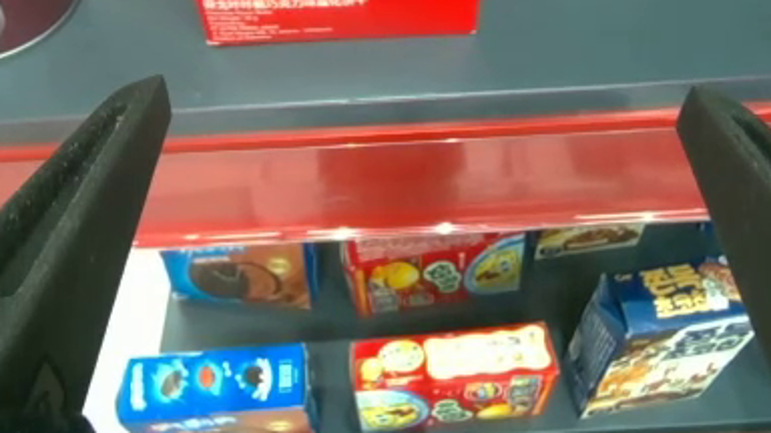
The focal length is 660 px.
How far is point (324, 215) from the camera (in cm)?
21.9
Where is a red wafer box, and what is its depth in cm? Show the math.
Location: (436, 377)
Opposite edges: (353, 387), (557, 367)
Size in the image = √((557 − 353)² + (387 − 367)²) = 205 px
True size ≈ 14.5 cm
Depth = focal length × true size / size in the image = 660 × 14.5 / 205 = 46.7 cm
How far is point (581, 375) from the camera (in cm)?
50.0
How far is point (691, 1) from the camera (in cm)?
23.7
